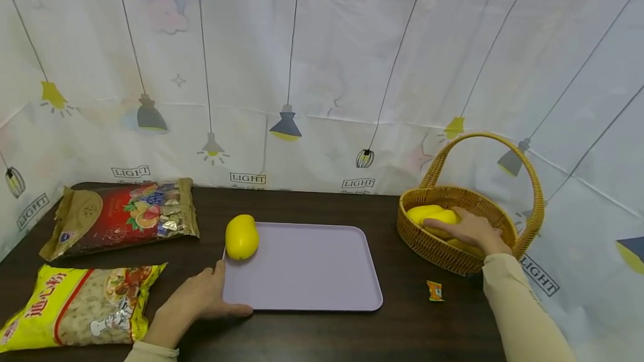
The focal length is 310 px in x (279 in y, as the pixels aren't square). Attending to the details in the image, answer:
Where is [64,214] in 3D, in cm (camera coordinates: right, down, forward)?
(-56.0, 8.1, 64.7)

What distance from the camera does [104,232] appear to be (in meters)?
0.602

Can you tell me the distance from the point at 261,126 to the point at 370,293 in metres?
0.443

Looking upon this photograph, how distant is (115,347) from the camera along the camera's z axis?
18.57 inches

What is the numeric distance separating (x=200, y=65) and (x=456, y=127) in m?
0.572

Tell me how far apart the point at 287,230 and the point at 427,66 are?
0.481m

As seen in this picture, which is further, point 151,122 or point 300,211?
point 300,211

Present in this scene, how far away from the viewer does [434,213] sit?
687 millimetres

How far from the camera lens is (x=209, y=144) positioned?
0.730 meters

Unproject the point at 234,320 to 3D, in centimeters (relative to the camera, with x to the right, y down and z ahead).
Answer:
(-15.1, 26.5, 53.1)

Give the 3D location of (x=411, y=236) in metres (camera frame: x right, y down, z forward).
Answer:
(0.194, 0.132, 0.681)

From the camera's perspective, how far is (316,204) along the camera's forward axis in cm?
88.5

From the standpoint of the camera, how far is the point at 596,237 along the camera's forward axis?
1.748 feet

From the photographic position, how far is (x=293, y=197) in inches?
35.40

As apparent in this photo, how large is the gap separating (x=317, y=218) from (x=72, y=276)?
54.1 cm

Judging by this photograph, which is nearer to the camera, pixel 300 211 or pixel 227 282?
pixel 227 282

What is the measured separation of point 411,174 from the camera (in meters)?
0.812

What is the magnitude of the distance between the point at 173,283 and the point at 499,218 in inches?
28.09

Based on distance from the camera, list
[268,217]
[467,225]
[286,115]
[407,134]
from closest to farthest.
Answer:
[467,225]
[286,115]
[407,134]
[268,217]

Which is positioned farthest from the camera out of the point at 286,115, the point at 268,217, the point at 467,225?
the point at 268,217

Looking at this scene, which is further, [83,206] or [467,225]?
[83,206]

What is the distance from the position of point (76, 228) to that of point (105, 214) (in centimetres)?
5.7

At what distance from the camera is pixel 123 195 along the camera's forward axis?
27.16 inches
